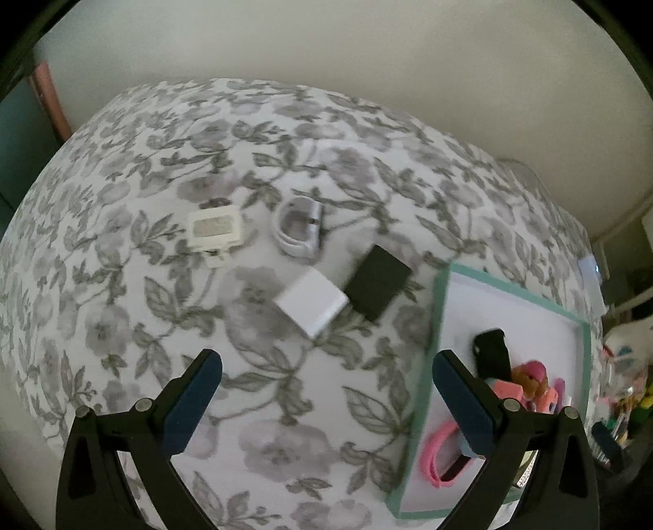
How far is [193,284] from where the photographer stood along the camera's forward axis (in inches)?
8.18

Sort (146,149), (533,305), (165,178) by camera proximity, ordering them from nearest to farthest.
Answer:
(533,305), (165,178), (146,149)

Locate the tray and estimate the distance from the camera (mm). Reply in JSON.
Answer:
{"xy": [441, 318], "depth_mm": 189}

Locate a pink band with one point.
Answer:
(439,453)

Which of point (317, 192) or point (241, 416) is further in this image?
point (317, 192)

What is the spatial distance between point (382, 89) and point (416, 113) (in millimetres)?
77

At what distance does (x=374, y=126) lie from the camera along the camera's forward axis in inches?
12.67

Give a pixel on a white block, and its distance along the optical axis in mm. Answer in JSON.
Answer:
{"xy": [312, 306], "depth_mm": 187}

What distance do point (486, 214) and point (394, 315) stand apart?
20.5 cm

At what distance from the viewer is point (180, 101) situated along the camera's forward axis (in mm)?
328

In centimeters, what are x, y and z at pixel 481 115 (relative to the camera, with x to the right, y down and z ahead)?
(27.9, -29.5, 31.1)

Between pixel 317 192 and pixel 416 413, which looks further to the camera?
pixel 317 192

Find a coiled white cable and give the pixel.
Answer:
(297, 226)

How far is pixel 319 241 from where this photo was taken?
0.237 meters

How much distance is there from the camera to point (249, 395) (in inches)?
7.07

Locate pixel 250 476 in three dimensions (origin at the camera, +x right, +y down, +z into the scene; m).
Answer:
(-0.061, 0.160, 0.152)

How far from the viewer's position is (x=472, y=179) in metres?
0.304

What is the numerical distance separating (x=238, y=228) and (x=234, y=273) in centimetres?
4.1

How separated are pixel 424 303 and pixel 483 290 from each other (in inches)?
2.90

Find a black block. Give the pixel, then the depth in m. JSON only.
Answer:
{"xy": [377, 281], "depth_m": 0.199}

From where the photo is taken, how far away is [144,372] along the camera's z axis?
0.171 meters

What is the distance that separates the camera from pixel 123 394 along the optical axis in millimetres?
158
